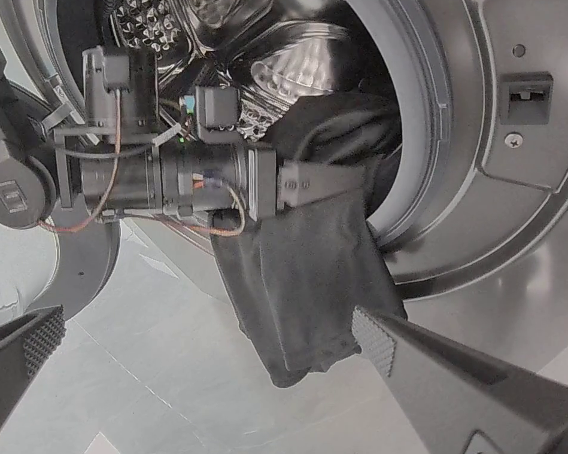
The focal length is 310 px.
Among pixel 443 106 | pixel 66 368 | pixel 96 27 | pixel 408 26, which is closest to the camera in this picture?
pixel 408 26

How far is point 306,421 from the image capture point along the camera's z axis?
430 millimetres

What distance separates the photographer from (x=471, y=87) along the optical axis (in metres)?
0.117

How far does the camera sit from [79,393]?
50.8cm

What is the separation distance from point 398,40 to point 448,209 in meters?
0.109

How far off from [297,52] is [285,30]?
0.130 feet

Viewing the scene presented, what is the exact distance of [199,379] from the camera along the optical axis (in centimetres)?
50.0

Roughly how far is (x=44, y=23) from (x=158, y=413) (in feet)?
1.876

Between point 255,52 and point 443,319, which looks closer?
point 443,319

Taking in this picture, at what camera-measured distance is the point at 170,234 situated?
16.71 inches

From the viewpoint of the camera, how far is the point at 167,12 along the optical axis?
405mm

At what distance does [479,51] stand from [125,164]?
188 millimetres

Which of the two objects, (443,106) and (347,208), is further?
(347,208)

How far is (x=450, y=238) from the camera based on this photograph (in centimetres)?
20.3

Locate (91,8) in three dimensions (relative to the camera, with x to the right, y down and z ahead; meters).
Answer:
(-0.158, -0.183, 0.186)

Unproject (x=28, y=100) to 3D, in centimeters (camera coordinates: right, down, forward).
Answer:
(-26.9, -12.6, 23.8)

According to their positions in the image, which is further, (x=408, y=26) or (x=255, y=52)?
(x=255, y=52)

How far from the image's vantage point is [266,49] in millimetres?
452

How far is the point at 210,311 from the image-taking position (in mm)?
576

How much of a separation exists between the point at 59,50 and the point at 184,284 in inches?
20.19

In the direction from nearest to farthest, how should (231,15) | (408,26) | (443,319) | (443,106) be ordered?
(408,26) < (443,106) < (443,319) < (231,15)

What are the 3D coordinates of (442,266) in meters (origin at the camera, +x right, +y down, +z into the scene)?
(0.116, 0.032, 0.231)

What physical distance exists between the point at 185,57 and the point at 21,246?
42.3 cm
